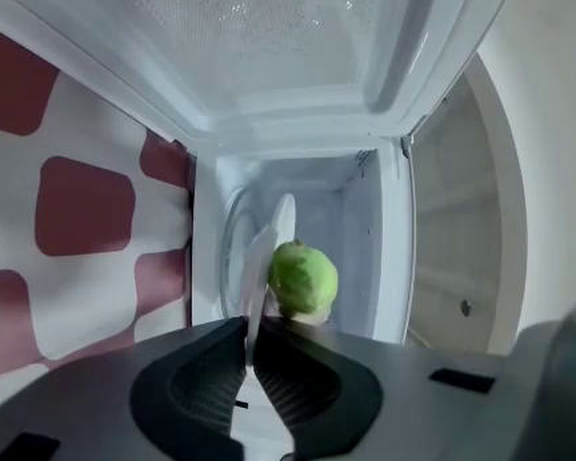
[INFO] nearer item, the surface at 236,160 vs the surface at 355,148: the surface at 355,148
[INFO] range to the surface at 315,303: 100mm
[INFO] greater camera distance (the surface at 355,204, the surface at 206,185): the surface at 355,204
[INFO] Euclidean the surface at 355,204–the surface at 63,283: 389mm
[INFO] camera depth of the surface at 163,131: 153mm
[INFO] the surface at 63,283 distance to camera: 79mm
